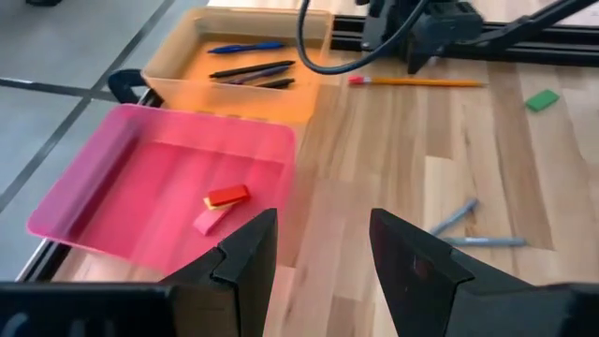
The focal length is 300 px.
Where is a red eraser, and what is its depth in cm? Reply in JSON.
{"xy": [231, 195], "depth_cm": 36.3}
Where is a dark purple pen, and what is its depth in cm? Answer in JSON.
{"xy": [275, 70], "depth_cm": 49.7}
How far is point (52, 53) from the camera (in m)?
2.206
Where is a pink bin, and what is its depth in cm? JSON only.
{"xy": [122, 207], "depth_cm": 39.0}
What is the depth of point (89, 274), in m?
0.348
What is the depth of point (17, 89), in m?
2.029
